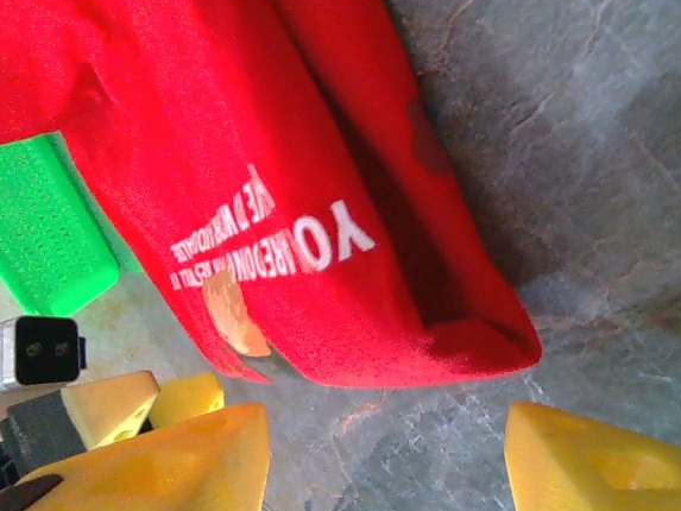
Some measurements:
In the end effector's frame, what's the up/down move from the current aim to the red cloth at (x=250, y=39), in cm?

Up: 7.0 cm.

Along the gripper's axis, how far is the red cloth ahead of the jaws, in cm?

1.9 cm.

How much lateral travel brings the tool tip in line with the red cloth, in cm?

Left: 2.4 cm.

